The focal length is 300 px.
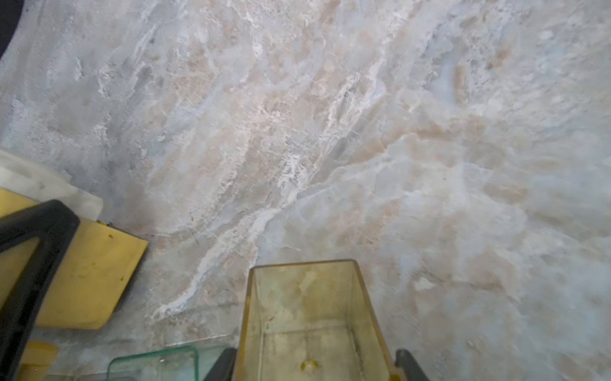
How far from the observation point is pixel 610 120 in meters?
0.118

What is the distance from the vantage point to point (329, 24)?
18.5 centimetres

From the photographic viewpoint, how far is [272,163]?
0.174 meters

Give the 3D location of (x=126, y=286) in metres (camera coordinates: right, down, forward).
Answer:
(-0.109, 0.055, 0.189)

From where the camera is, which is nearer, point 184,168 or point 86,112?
point 184,168

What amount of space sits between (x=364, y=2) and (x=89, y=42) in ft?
0.795

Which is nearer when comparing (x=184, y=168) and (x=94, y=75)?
(x=184, y=168)

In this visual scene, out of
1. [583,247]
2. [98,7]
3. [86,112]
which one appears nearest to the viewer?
[583,247]

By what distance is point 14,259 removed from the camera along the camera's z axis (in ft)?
0.439

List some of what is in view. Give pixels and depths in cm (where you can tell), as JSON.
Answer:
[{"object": "green tray", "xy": [151, 376], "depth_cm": 16.6}, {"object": "yellow tray", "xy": [312, 321]}]

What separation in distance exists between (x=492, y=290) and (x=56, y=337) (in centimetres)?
25.3

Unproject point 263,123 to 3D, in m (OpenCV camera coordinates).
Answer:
(-0.025, -0.038, 0.184)

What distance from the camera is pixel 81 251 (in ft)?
0.529

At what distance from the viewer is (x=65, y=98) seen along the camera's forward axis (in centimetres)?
26.6

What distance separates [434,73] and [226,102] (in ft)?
0.415

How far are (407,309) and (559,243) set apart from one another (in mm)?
66

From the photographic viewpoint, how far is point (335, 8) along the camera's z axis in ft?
0.610

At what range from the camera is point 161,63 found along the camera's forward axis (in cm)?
23.2
